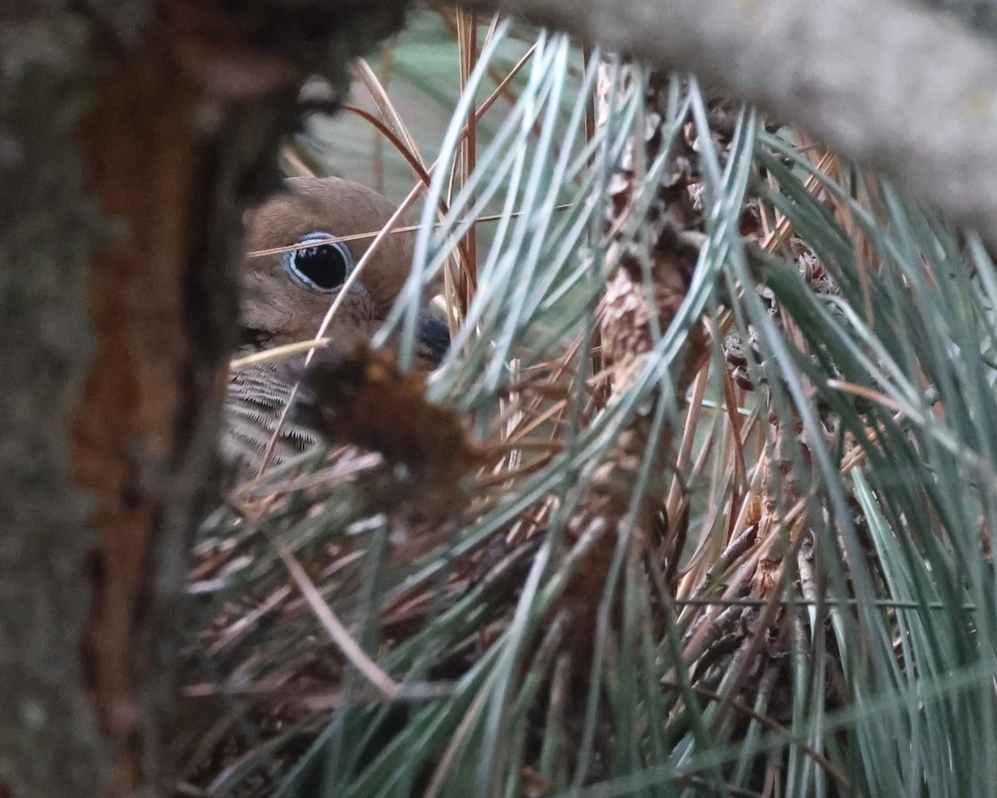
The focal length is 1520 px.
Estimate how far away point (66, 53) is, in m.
0.096
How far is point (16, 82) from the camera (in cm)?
9.6
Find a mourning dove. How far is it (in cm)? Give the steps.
Pixel: (305, 306)
Edges: (239, 480), (359, 186)
Size in the image = sqrt((359 - 239)^2 + (480 - 186)^2) = 318 px
Actual size: about 4.4 cm
Depth = focal length * actual size / size in the image = 1520 * 4.4 / 318 = 21.0 cm
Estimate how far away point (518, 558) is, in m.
0.113
